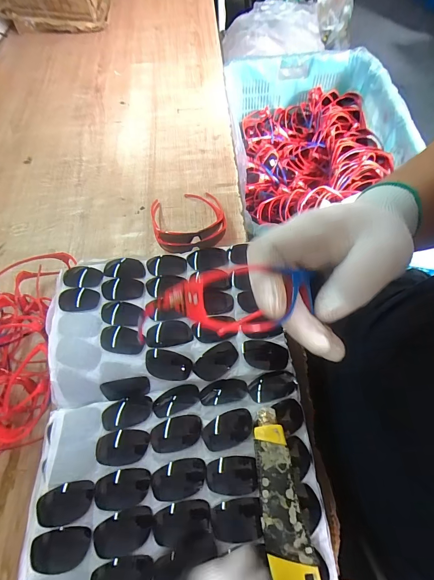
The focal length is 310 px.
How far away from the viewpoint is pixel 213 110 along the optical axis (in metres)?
0.781

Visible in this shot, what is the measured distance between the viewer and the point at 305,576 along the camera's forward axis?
255 mm

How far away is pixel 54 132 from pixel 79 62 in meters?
0.316

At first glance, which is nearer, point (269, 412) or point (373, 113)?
point (269, 412)

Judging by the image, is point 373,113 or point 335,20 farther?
point 335,20

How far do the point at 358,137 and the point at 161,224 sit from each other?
2.296 feet

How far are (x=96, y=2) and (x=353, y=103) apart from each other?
837 mm

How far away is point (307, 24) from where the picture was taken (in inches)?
74.83

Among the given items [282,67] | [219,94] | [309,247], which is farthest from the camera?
[282,67]

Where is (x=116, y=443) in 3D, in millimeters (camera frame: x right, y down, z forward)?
(-115, 174, 354)

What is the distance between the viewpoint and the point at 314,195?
31.14 inches

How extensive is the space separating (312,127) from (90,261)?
3.064 feet

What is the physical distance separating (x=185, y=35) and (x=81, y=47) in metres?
0.315

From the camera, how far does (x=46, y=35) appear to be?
36.63 inches

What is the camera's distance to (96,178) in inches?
26.93

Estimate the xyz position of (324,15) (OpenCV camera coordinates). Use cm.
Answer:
(70.5, -180.3, 205.3)

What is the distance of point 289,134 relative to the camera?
1041 mm

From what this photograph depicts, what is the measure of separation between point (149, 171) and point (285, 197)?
341 millimetres

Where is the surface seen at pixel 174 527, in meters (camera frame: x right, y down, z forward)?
(-0.043, 0.240, 0.316)

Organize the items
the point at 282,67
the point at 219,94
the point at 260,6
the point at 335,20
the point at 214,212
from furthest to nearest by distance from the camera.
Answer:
the point at 335,20 → the point at 260,6 → the point at 282,67 → the point at 219,94 → the point at 214,212

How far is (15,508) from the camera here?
40.8cm

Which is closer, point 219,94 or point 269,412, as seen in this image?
point 269,412

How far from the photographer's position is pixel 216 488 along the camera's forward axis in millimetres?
331
